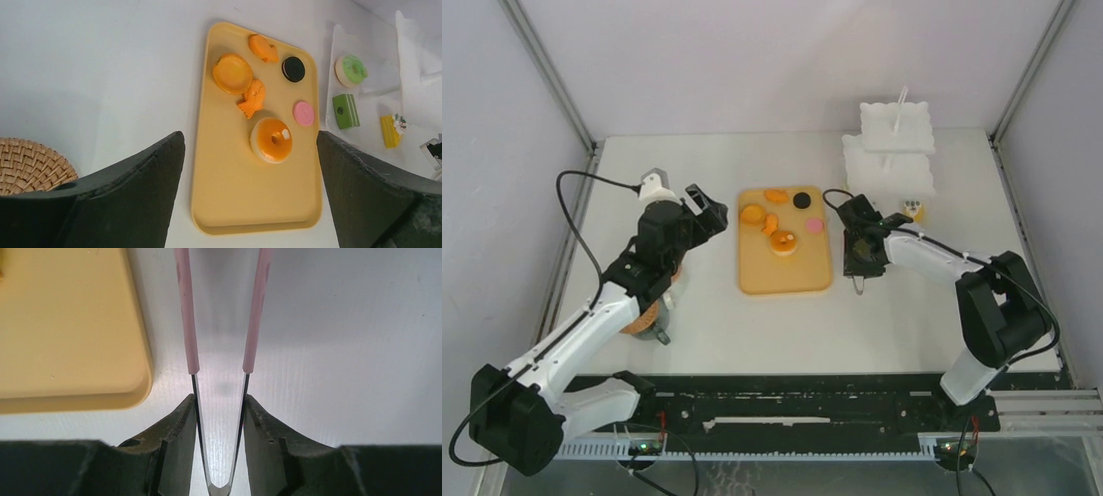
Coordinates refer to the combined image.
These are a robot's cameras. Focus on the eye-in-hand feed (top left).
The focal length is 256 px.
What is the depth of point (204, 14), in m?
0.398
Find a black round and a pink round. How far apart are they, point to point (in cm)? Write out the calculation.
Black round: pixel (293, 68), depth ≈ 45.9 cm
Pink round: pixel (303, 113), depth ≈ 45.3 cm
Difference across the image ≈ 8.2 cm
Depth difference = 45.9 - 45.3 = 0.6 cm
Total distance = √(difference across the image² + depth difference²) = √(8.2² + 0.6²) = 8.2 cm
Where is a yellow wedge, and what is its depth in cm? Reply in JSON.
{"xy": [391, 131], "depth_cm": 55.1}
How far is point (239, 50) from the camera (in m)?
0.417
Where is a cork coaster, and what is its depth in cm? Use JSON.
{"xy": [29, 164], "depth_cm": 18.2}
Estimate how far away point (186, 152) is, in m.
0.334
